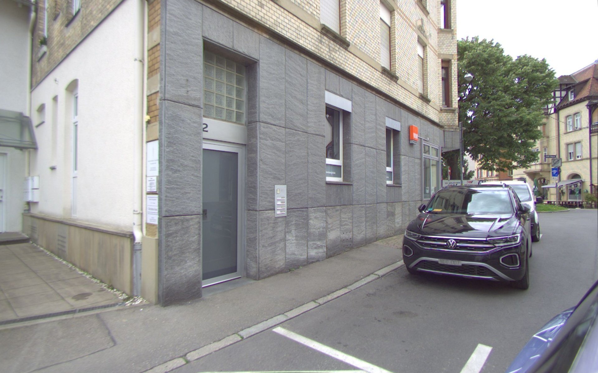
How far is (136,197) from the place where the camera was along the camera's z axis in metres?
4.23

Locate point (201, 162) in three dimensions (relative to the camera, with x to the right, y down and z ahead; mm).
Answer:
(-1418, -294, 4662)

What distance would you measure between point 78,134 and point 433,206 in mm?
7155

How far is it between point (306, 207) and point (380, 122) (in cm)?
387

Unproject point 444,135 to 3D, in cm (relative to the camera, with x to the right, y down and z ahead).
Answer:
(643, -194, 1325)

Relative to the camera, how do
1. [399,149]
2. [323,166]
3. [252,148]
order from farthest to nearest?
[399,149], [323,166], [252,148]

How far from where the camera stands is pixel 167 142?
3.94 meters

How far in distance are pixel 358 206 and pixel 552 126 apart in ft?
146

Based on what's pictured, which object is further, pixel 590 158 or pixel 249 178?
pixel 590 158

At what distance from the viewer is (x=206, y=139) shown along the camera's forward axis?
4.75 metres

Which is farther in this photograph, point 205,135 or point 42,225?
point 42,225

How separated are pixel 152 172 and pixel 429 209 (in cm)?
491

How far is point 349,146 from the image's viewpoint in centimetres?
744

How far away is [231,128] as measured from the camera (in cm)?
509

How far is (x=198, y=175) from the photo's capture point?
15.2 ft

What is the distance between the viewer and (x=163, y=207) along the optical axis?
3.89m

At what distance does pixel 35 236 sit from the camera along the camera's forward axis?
7940 millimetres

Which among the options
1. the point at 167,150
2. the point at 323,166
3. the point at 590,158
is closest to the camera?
the point at 167,150

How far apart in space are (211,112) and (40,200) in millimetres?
6651

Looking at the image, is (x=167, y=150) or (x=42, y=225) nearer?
(x=167, y=150)

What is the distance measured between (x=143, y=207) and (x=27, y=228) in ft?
22.7

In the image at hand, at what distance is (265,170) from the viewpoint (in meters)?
5.21

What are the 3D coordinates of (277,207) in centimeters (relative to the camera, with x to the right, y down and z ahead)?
(-29, 41, 538)
